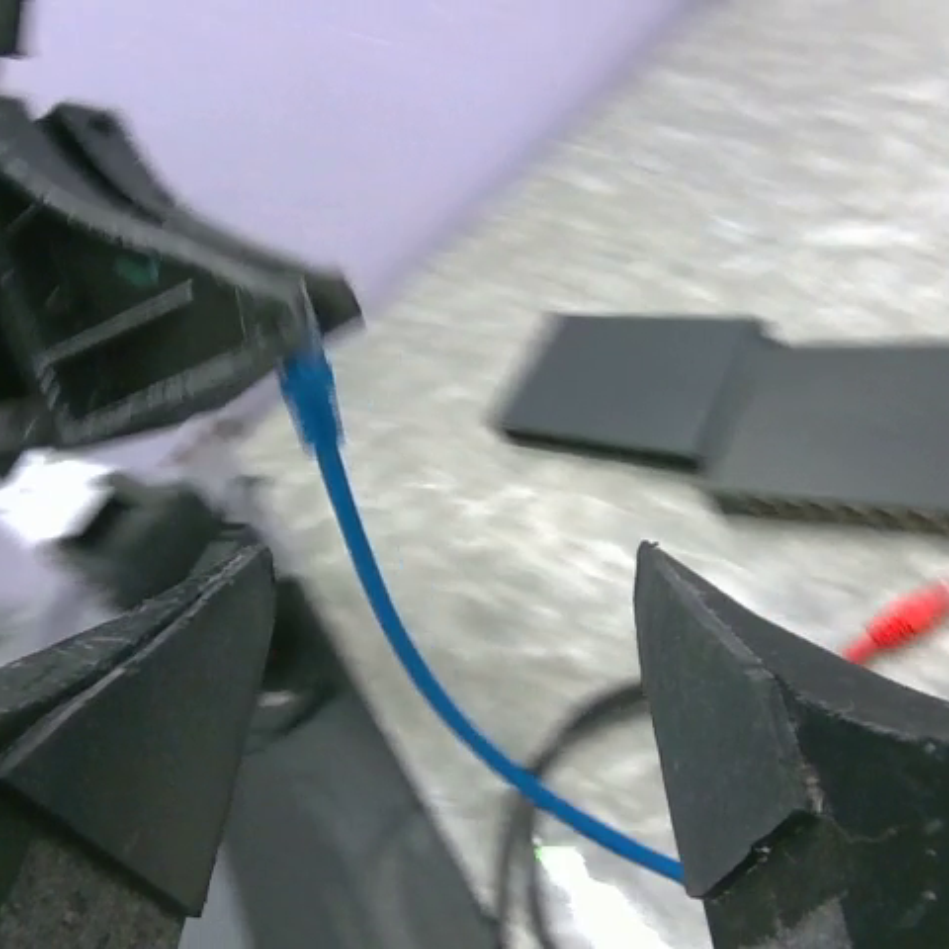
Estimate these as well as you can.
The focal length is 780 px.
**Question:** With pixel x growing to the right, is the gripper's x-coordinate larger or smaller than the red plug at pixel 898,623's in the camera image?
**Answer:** Smaller.

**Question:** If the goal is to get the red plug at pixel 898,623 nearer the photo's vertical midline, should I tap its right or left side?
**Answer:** Right.

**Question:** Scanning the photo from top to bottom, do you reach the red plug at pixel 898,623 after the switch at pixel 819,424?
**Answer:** Yes.

